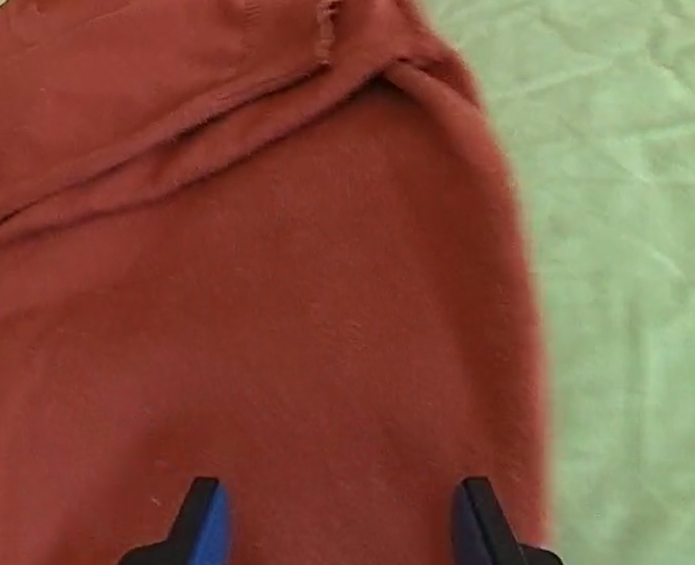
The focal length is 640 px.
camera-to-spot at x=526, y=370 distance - 0.165m
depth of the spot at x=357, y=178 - 0.230m
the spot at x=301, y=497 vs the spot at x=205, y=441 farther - the spot at x=205, y=441
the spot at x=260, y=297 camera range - 0.223m
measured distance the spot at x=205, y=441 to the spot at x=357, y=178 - 0.106m
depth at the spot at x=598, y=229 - 0.187m
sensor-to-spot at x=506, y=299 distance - 0.176m
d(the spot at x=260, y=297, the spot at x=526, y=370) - 0.099m
